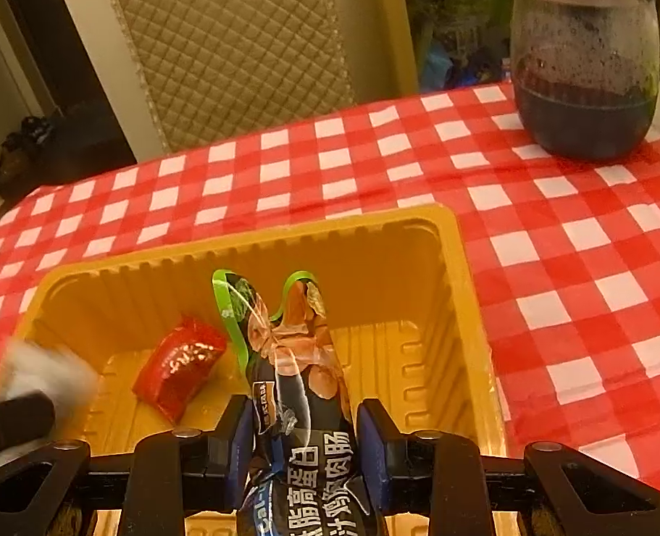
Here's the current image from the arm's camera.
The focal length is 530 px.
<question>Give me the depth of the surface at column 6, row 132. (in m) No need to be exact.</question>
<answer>2.52 m.</answer>
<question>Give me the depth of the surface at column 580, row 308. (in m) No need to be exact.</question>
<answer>0.30 m.</answer>
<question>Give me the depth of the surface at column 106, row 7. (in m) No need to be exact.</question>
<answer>1.14 m.</answer>
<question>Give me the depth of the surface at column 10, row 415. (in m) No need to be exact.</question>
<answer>0.16 m.</answer>
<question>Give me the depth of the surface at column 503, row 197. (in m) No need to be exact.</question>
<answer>0.39 m.</answer>
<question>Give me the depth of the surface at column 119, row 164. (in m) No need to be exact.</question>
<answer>2.25 m.</answer>
